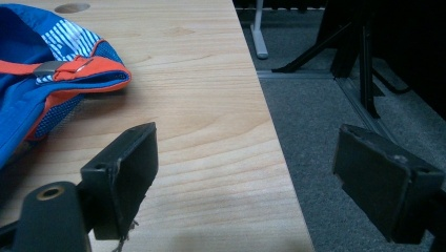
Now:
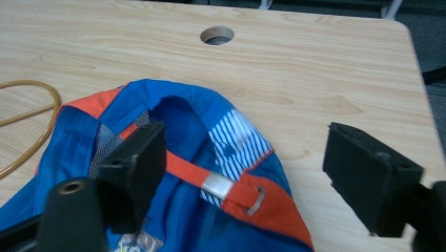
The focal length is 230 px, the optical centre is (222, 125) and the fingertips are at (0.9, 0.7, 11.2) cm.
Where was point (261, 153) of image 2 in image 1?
[94, 43]
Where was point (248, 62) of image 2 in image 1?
[102, 19]
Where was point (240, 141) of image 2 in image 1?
[74, 38]
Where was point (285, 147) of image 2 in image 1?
[131, 58]
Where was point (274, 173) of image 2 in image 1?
[108, 57]
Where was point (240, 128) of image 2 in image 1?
[72, 28]
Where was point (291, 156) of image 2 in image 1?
[136, 61]
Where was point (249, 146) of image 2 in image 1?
[83, 41]
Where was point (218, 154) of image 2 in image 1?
[55, 54]
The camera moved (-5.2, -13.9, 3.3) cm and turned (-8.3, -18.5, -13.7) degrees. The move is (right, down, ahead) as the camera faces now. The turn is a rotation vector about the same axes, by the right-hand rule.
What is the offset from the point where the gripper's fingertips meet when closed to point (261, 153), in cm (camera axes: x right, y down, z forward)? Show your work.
Same point in image 1: (94, 43)
Lens distortion: small
With the camera's turn undone = (94, 43) rotated by (8.3, 18.5, 13.7) degrees = (198, -5)
Parallax in y = -5 - 153 = -158 px
Pixels from centre = -5 - 125 = -130 px
Depth = (focal length × move down - pixels from centre × move ahead) / parallax = (230 × (-13.9) - (-130) × 3.3) / (-158) = (-3197 - (-429)) / (-158) = -2768 / (-158) = 17.5 cm
Right of the camera = (x - centre x) × depth / focal length = (261 - 222) × 17.5 / 230 = 3.0 cm
Down from the camera = (y - centre y) × depth / focal length = (153 - 125) × 17.5 / 230 = 2.1 cm
Offset = (right, down, depth) - fingertips = (3.0, 2.1, 17.5) - (0.9, 0.7, 11.2) = (2.1, 1.4, 6.3) cm
Between the fingers? no
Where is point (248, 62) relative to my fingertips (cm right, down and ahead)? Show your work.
Same point in image 1: (102, 19)
Lens distortion: small
With the camera's turn undone = (102, 19) rotated by (8.3, 18.5, 13.7) degrees = (210, -29)
Parallax in y = -29 - 62 = -91 px
Pixels from centre = -29 - 125 = -154 px
Depth = (focal length × move down - pixels from centre × move ahead) / parallax = (230 × (-13.9) - (-154) × 3.3) / (-91) = (-3197 - (-508.2)) / (-91) = -2688.8 / (-91) = 29.5 cm
Right of the camera = (x - centre x) × depth / focal length = (248 - 222) × 29.5 / 230 = 3.3 cm
Down from the camera = (y - centre y) × depth / focal length = (62 - 125) × 29.5 / 230 = -8.1 cm
Offset = (right, down, depth) - fingertips = (3.3, -8.1, 29.5) - (0.9, 0.7, 11.2) = (2.4, -8.8, 18.3) cm
Between the fingers? no
